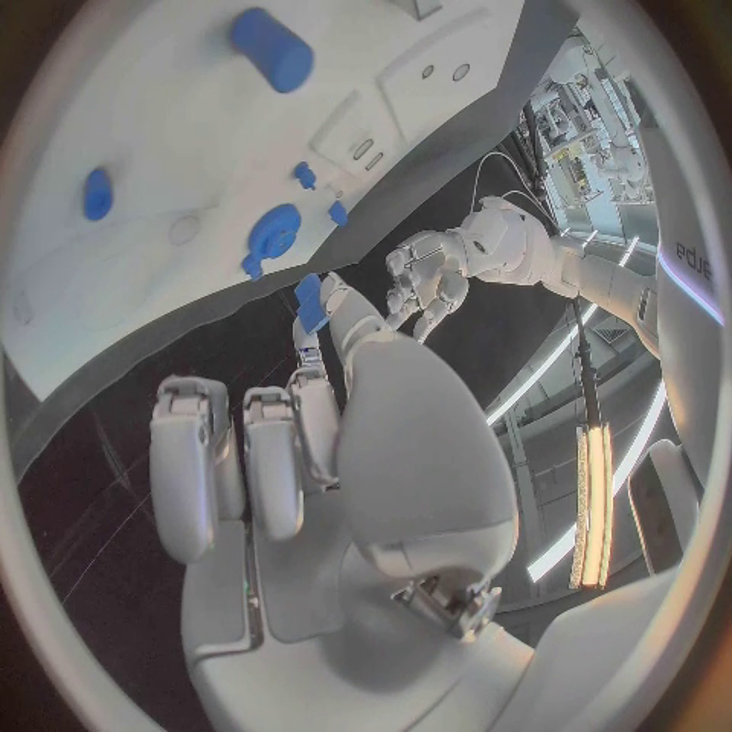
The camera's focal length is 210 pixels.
**Which would the camera see as farther away: point (461, 293) or point (461, 174)? Tell me briefly.**
Point (461, 174), it's more distant.

**How far is point (473, 302) from me, looking through this camera? Roughly is fine. Tell me briefly.**
I'd estimate 1024 millimeters.

**Point (449, 159) and point (529, 415): distance? Roughly is fine. Tell me briefly.**
3471 millimeters or so.

**is the camera less than 200 millimeters away from point (449, 159)
(Y/N)**
N

